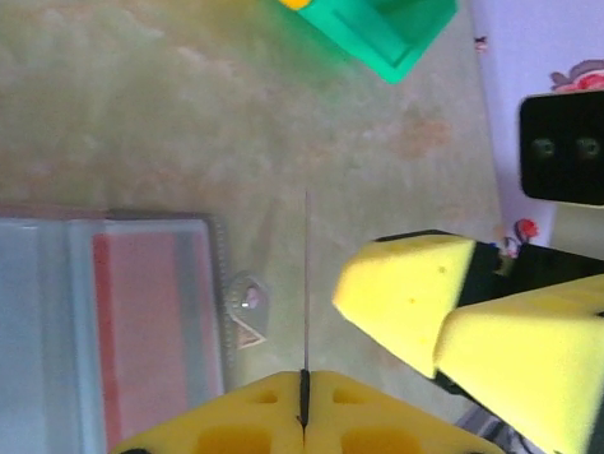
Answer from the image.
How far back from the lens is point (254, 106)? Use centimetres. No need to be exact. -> Estimated at 27 cm.
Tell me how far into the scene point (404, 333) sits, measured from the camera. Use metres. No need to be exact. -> Estimated at 0.19 m.
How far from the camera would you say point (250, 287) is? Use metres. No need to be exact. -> Maybe 0.25 m.
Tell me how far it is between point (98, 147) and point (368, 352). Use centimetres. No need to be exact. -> ~22 cm
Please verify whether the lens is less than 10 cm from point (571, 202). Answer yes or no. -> no
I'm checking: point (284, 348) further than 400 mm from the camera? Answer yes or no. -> no
